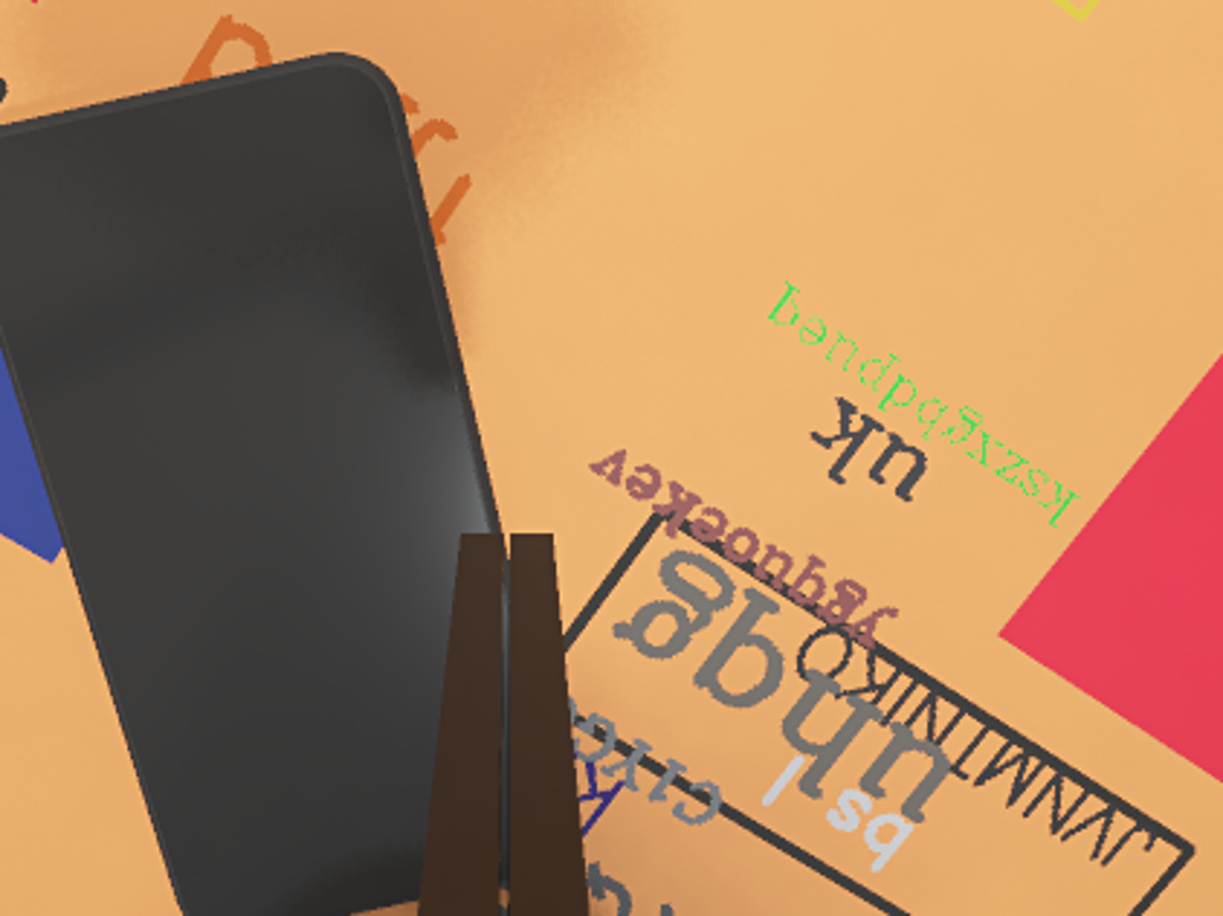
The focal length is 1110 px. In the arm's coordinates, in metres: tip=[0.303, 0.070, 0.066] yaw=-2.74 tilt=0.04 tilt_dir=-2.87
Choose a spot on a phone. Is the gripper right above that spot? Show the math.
Phone: pixel (247, 462)
Where the gripper would land: (494, 444)
Error right in the image ≈ -0.043 m
Error up in the image ≈ 0.000 m
Image right, in the arm's axes = (cos(yaw), sin(yaw)) = (cos(-2.74), sin(-2.74)) = (-0.920, -0.391)
Image up, in the arm's axes = (-sin(yaw), cos(yaw)) = (0.391, -0.920)
Move = error right × image right + error up × image up = -0.043 × (-0.920, -0.391) + 0.000 × (0.391, -0.920) = (0.040, 0.017) m
Target = tip + move = (0.303, 0.070) + (0.040, 0.017) = (0.343, 0.087) m
Distance to move = √(0.040² + 0.017²) = 0.043 m
Lined up (within 0.02 m)? 0.043 ≥ 0.02, so no
